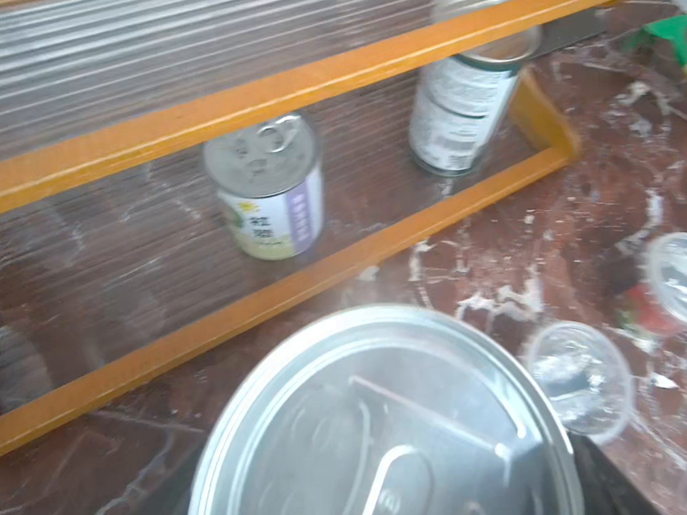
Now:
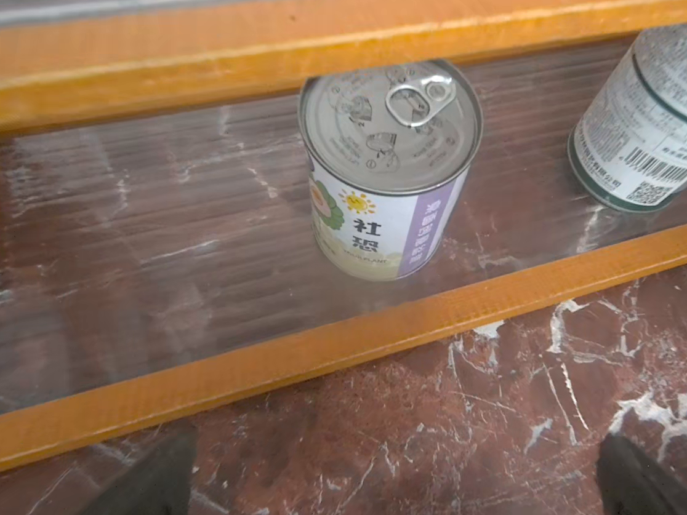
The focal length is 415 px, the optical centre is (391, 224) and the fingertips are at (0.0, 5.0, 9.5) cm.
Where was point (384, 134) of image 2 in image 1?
[257, 160]
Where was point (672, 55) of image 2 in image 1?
[434, 76]
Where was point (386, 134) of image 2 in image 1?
[258, 160]
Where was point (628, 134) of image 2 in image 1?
[430, 126]
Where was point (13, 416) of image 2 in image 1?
[35, 401]
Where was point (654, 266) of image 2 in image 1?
[469, 208]
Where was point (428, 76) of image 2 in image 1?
[283, 116]
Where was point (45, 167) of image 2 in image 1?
[10, 232]
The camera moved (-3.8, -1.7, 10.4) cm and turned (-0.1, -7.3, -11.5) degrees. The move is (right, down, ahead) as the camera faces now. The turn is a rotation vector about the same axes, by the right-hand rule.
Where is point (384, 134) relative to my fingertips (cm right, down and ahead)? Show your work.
Match in image 1: (257, 160)
Lens distortion: small
Corrected for the turn = (257, 160) rotated by (0.1, 7.3, 11.5) degrees = (328, 142)
Parallax in x = 328 - 384 = -56 px
Pixels from centre = 328 - 391 = -63 px
Depth = (focal length · move right - pixels from centre · move ahead) / parallax = (415 · (-3.8) - (-63) · 10.4) / (-56) = (-1577 - (-655.2)) / (-56) = -921.8 / (-56) = 16.5 cm
Right of the camera ≈ -0.3 cm
Down from the camera ≈ -3.3 cm
Offset = (right, down, depth) - fingertips = (-0.3, -3.3, 16.5) - (0.0, 5.0, 9.5) = (-0.3, -8.3, 7.0) cm
Between the fingers? no
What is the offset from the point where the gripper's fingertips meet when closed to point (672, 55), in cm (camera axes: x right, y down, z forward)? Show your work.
Match in image 1: (434, 76)
Lens distortion: small
Corrected for the turn = (434, 76) rotated by (0.1, 7.3, 11.5) degrees = (518, 89)
Parallax in x = 518 - 672 = -154 px
Pixels from centre = 518 - 391 = 127 px
Depth = (focal length · move right - pixels from centre · move ahead) / parallax = (415 · (-3.8) - 127 · 10.4) / (-154) = (-1577 - 1320.8) / (-154) = -2897.8 / (-154) = 18.8 cm
Right of the camera ≈ 12.8 cm
Down from the camera ≈ -7.2 cm
Offset = (right, down, depth) - fingertips = (12.8, -7.2, 18.8) - (0.0, 5.0, 9.5) = (12.8, -12.2, 9.3) cm
Between the fingers? no
